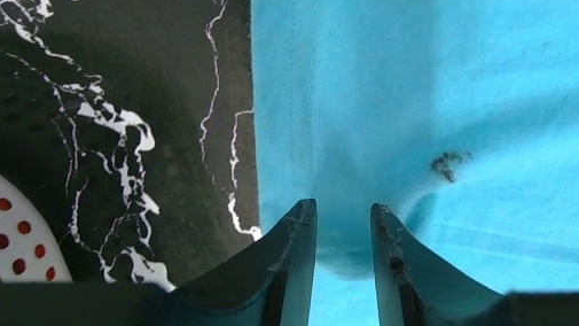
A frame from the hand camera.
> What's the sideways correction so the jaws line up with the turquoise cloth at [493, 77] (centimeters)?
4.5 cm right
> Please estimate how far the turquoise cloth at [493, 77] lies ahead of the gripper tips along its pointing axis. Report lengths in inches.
~1.0 in
